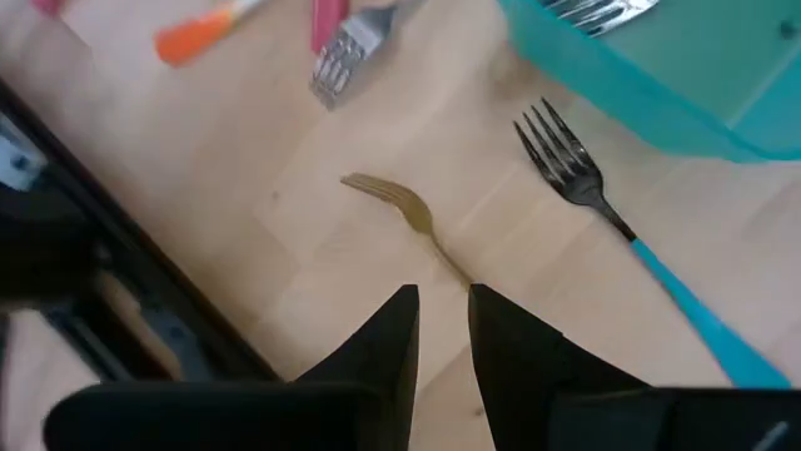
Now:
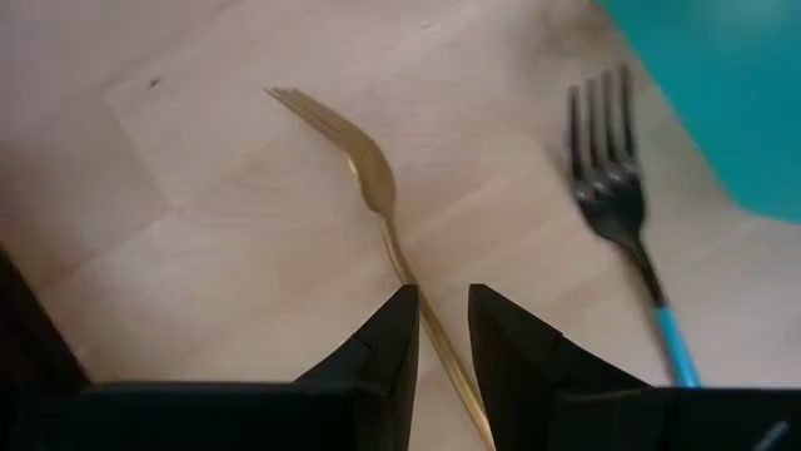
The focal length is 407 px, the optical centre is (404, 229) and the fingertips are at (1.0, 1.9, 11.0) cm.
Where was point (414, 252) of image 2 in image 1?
[454, 249]
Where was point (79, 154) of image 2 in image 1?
[245, 247]
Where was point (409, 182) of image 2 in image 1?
[438, 205]
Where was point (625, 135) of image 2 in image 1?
[567, 132]
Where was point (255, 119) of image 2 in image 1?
[336, 199]
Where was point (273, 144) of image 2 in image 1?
[349, 211]
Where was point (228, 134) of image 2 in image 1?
[322, 213]
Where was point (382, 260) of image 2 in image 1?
[434, 261]
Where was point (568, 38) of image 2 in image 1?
[510, 86]
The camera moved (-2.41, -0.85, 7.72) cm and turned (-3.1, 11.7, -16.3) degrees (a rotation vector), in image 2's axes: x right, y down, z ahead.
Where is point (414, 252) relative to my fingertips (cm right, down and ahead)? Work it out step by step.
Same point in image 1: (454, 249)
Lens distortion: small
Without the rotation = (454, 249) rotated by (3.1, -11.7, 16.3) degrees = (367, 229)
Disparity in x = 367 - 414 = -47 px
Pixels from centre = 367 - 404 = -37 px
Depth = (focal length * move right - pixels from centre * move ahead) / disparity = (407 * (-2.41) - (-37) * 7.72) / (-47) = (-980.87 - (-285.64)) / (-47) = -695.23 / (-47) = 14.8 cm
Right of the camera = (x - centre x) * depth / focal length = (414 - 404) * 14.8 / 407 = 0.4 cm
Down from the camera = (y - centre y) * depth / focal length = (252 - 229) * 14.8 / 407 = 0.8 cm
From the fingertips = (right, down, depth) - fingertips = (0.4, 0.8, 14.8) - (1.0, 1.9, 11.0) = (-0.6, -1.1, 3.8) cm
Would the fingertips close on that exact spot? no
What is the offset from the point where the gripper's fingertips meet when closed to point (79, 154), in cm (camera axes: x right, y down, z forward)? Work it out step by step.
Same point in image 1: (245, 247)
Lens distortion: small
Without the rotation = (245, 247) rotated by (3.1, -11.7, 16.3) degrees = (145, 163)
Disparity in x = 145 - 79 = 66 px
Pixels from centre = 145 - 404 = -259 px
Depth = (focal length * move right - pixels from centre * move ahead) / disparity = (407 * (-2.41) - (-259) * 7.72) / 66 = (-980.87 - (-1999.48)) / 66 = 1018.61 / 66 = 15.4 cm
Right of the camera ~ -12.5 cm
Down from the camera ~ -2.9 cm
From the fingertips = (right, down, depth) - fingertips = (-12.5, -2.9, 15.4) - (1.0, 1.9, 11.0) = (-13.5, -4.8, 4.4) cm
Would the fingertips close on that exact spot? no
